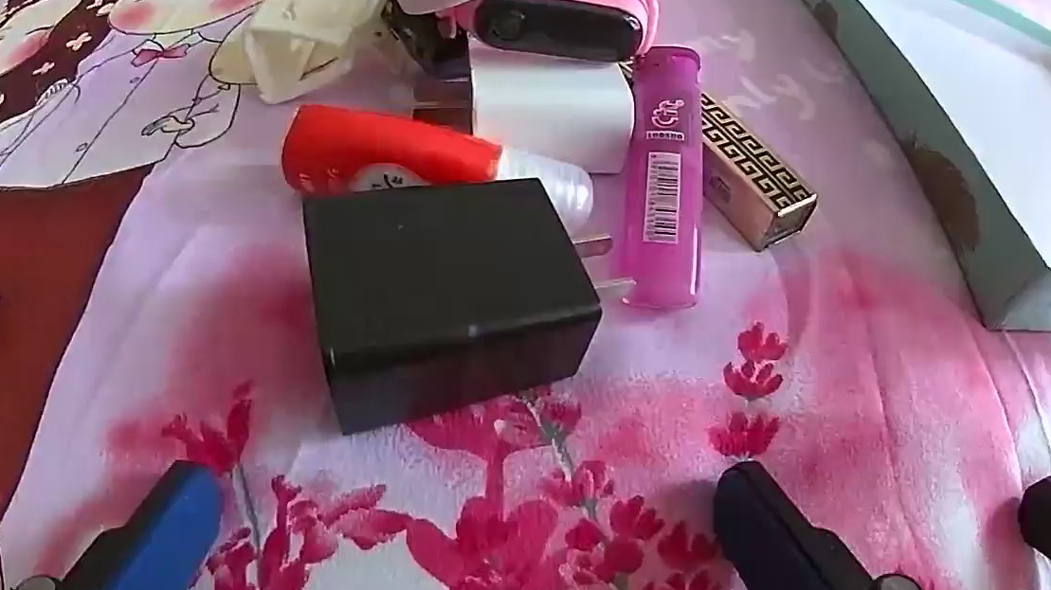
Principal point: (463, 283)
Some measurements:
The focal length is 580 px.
Taking the camera as the origin, where is the black charger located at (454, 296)? Express it as x, y, z in cm along x right, y down, z forward.

(-0.2, -0.1, 10.2)

